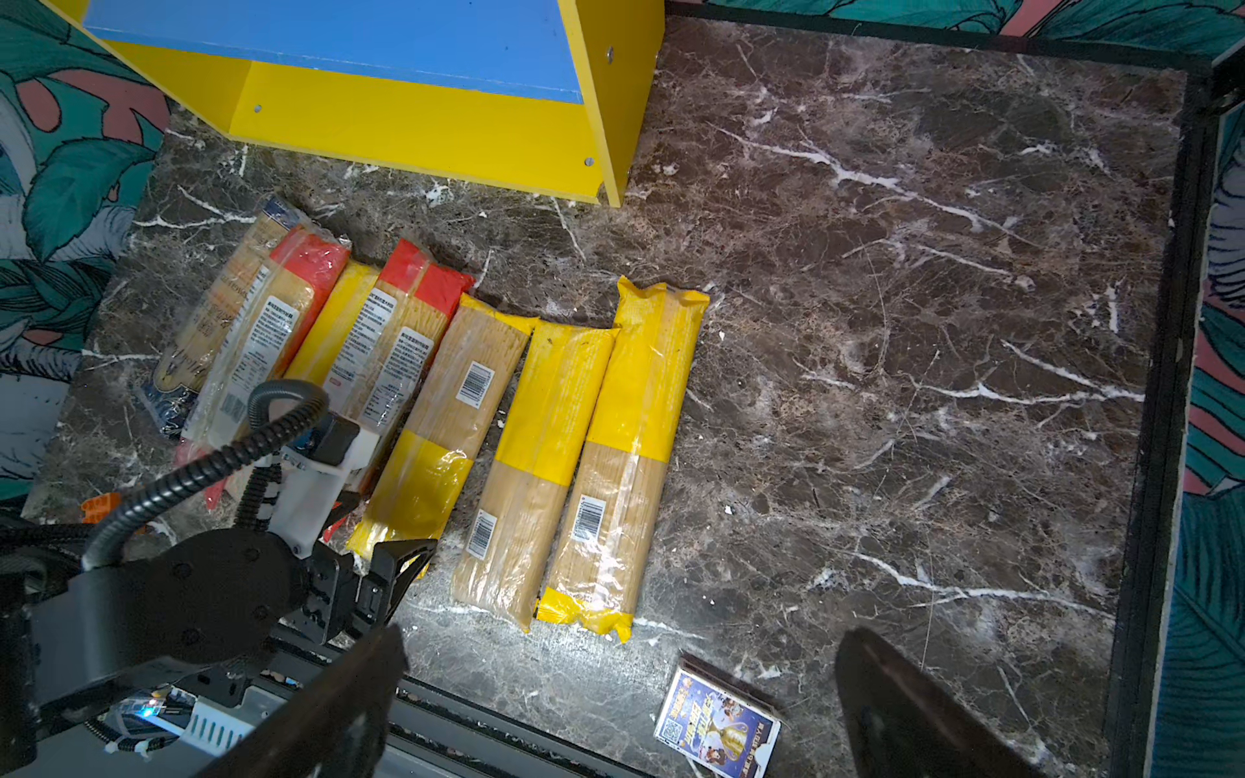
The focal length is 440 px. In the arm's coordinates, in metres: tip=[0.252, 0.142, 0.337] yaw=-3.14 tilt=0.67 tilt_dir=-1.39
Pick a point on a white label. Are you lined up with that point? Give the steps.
White label: pixel (412, 347)
Spot straight below the gripper: (664, 527)
Gap right in the picture ≈ -0.250 m
Gap up in the picture ≈ 0.161 m
Picture right, in the arm's axes = (cos(yaw), sin(yaw)) = (cos(-3.14), sin(-3.14)) = (-1.000, -0.002)
Picture up, in the arm's axes = (-sin(yaw), cos(yaw)) = (0.002, -1.000)
Move = gap right · picture right + gap up · picture up = -0.250 · (-1.000, -0.002) + 0.161 · (0.002, -1.000) = (0.250, -0.161) m
Target = tip + move = (0.252, 0.142) + (0.250, -0.161) = (0.502, -0.019) m
Distance to move = √(0.250² + (-0.161)²) = 0.297 m
Lined up (within 0.02 m)? 0.297 ≥ 0.02, so no
